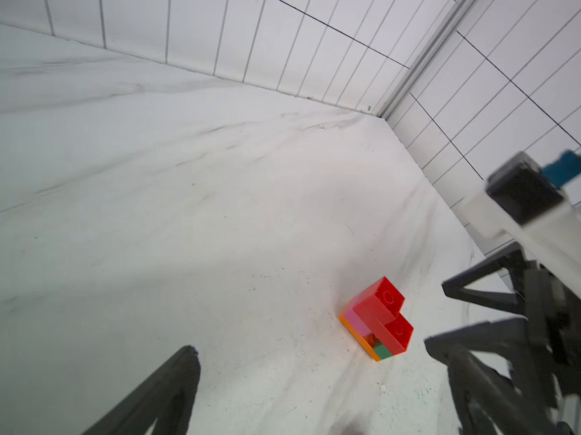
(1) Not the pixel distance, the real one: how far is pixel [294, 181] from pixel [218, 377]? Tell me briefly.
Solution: Just about 0.256 meters.
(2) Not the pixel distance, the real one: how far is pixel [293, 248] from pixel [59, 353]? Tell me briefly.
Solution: Just about 0.209 meters.
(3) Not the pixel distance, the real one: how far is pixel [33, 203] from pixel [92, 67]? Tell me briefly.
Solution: Just about 0.202 meters.
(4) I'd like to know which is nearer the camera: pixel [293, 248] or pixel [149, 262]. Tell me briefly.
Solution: Pixel [149, 262] is nearer the lens.
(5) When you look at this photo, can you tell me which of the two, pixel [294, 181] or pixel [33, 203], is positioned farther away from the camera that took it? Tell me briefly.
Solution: Pixel [294, 181] is more distant.
